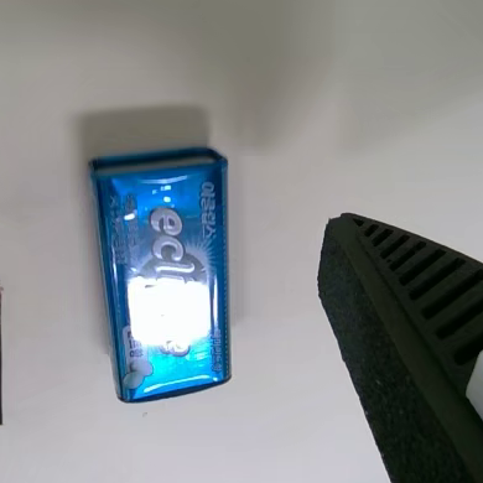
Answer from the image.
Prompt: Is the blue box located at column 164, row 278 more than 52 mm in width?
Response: No

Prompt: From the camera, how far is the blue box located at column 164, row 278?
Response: ~0.15 m

